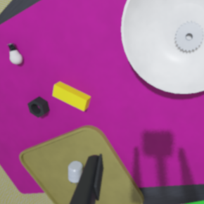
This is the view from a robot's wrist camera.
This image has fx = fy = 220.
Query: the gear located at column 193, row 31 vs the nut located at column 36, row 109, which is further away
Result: the nut
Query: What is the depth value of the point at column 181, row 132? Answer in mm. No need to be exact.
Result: 395 millimetres
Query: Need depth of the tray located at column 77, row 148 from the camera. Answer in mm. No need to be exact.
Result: 523 millimetres
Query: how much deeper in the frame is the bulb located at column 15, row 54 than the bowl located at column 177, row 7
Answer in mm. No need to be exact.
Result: 149 millimetres
